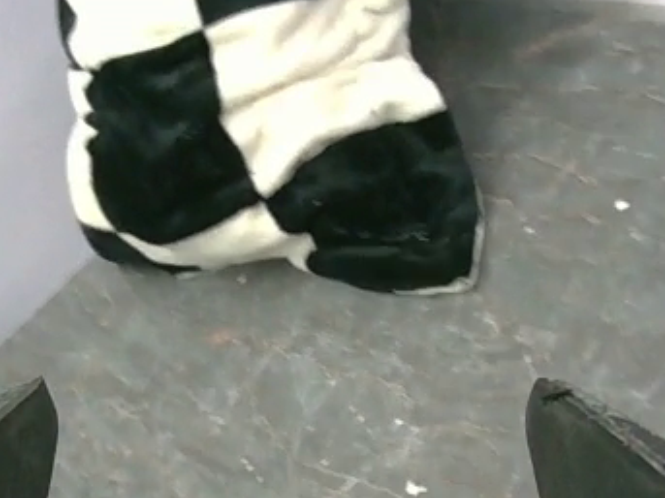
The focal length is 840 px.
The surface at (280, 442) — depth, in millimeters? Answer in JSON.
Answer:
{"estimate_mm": 499}
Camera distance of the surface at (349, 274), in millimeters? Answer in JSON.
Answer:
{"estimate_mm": 561}
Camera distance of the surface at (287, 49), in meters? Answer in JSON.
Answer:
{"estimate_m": 0.544}
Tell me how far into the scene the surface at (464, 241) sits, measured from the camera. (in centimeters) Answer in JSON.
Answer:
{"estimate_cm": 51.5}
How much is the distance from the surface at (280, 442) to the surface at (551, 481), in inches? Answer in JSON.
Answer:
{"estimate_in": 14.9}
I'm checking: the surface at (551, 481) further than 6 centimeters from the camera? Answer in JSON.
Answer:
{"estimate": true}
